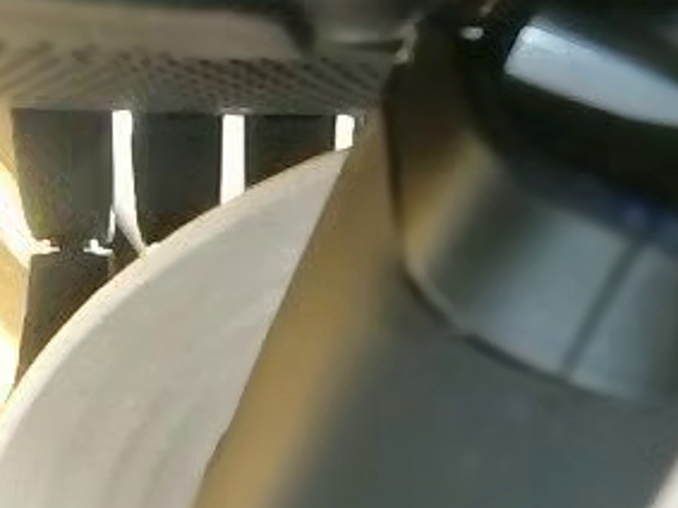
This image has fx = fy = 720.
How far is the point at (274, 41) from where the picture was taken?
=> The point at (274, 41) sits about 6.2 cm away.
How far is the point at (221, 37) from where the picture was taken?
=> The point at (221, 37) sits about 6.1 cm away.
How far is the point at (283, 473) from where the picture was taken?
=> The point at (283, 473) sits about 6.0 cm away.
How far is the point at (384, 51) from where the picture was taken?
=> The point at (384, 51) sits about 6.3 cm away.
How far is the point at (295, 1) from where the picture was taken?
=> The point at (295, 1) sits about 5.6 cm away.
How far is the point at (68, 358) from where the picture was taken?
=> The point at (68, 358) sits about 9.7 cm away.
